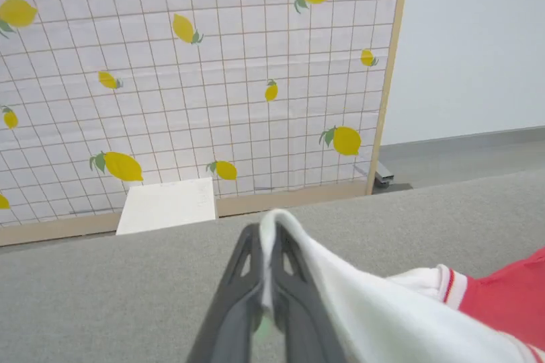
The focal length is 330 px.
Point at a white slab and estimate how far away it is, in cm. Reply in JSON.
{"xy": [171, 204], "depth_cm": 79.0}
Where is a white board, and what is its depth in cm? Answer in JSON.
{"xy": [523, 51], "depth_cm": 98.8}
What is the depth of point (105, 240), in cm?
37.2
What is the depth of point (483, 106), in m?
1.085
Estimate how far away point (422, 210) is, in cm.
37.5
